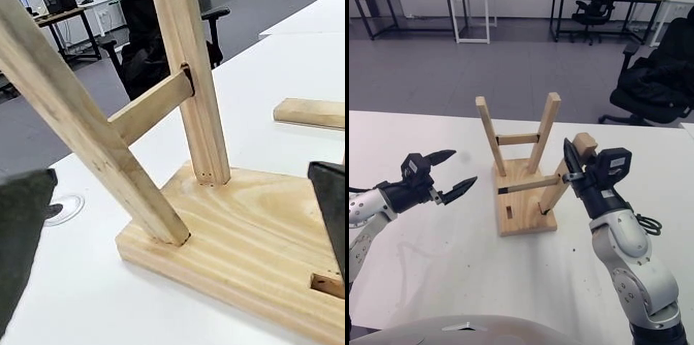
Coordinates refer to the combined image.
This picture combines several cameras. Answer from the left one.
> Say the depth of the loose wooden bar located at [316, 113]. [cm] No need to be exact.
41 centimetres
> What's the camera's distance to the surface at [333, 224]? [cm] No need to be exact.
9 centimetres
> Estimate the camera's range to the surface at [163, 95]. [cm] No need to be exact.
24 centimetres
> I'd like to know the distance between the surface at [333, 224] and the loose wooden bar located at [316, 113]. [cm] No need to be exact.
36 centimetres
